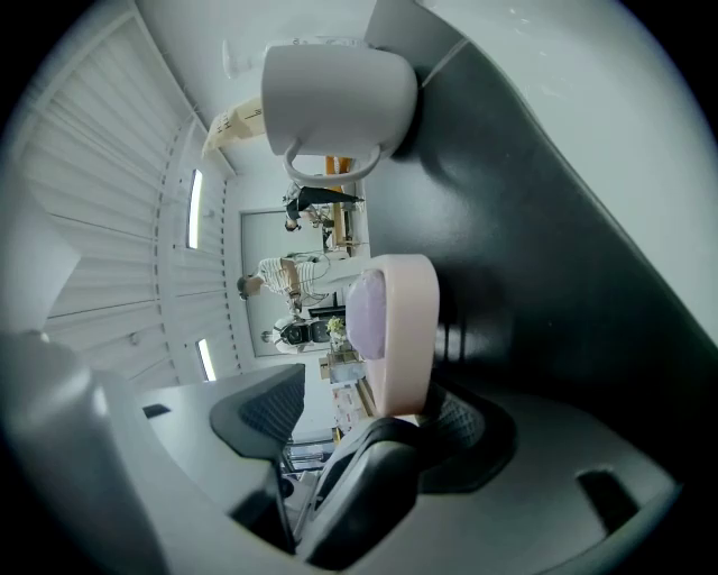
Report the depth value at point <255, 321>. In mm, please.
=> Somewhere near 3399 mm.
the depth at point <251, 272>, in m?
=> Roughly 3.41 m.
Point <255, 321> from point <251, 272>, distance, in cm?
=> Somewhere around 111 cm.
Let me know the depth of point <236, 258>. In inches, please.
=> 126 in.
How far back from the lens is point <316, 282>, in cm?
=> Close to 170 cm.
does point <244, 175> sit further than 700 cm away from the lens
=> No.
